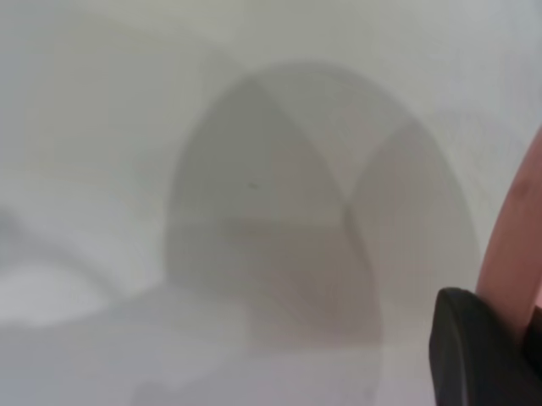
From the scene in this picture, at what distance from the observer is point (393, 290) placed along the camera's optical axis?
0.260 m

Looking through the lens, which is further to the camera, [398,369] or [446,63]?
[446,63]

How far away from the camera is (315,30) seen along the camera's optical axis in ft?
0.799

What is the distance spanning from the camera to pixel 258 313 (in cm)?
21.0

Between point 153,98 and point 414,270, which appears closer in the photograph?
point 153,98

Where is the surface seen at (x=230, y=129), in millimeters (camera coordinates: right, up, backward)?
(-18, 32, -208)

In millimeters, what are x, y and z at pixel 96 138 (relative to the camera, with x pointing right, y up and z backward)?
(-61, 24, -177)

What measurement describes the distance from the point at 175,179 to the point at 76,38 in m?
0.058

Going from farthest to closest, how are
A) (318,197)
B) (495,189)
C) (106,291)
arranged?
(495,189), (318,197), (106,291)

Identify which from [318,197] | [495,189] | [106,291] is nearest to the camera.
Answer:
[106,291]

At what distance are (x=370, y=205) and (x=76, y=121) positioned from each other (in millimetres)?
141

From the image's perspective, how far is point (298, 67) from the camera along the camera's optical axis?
0.235m

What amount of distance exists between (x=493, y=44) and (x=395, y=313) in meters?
0.197

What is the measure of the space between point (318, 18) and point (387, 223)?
105 millimetres

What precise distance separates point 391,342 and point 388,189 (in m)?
0.076

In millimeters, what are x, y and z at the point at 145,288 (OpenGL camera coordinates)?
(-46, -28, -183)

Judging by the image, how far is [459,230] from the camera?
29.9 centimetres

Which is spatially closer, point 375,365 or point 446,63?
point 375,365

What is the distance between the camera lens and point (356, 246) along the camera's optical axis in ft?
0.810

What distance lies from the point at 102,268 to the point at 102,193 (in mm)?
25

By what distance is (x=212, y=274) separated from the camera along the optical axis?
19.9cm

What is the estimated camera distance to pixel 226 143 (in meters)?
0.207

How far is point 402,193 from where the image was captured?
0.270 m
